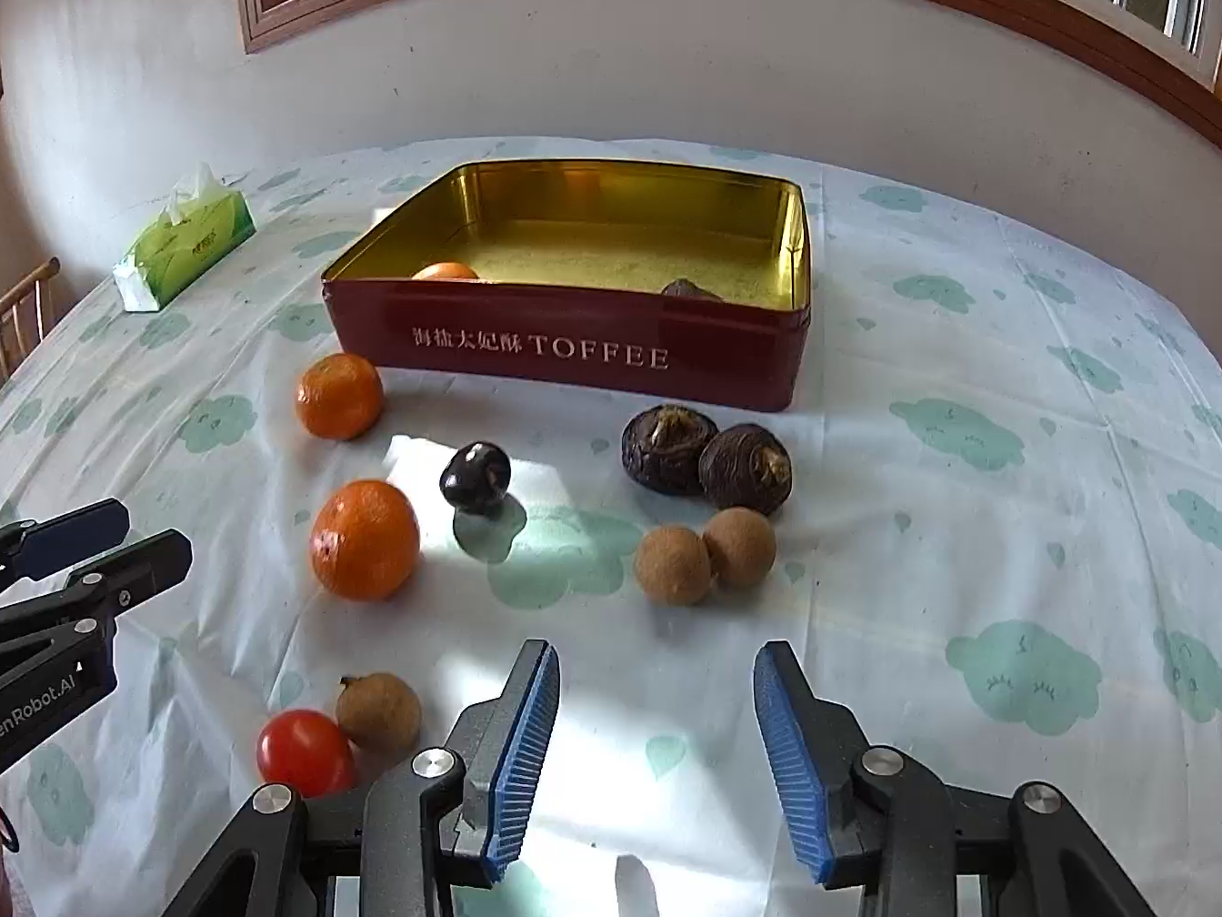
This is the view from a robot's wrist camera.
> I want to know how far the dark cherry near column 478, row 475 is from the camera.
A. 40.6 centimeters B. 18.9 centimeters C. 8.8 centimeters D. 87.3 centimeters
B
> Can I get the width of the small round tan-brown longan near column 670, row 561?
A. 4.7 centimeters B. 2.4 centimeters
B
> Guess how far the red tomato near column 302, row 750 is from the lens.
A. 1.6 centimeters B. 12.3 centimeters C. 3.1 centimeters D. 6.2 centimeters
B
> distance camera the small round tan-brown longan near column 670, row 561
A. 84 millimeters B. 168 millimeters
B
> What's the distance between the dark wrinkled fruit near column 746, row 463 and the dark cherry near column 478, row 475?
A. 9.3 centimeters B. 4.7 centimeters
A
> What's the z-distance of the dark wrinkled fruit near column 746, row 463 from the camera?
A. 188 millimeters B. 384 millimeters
A
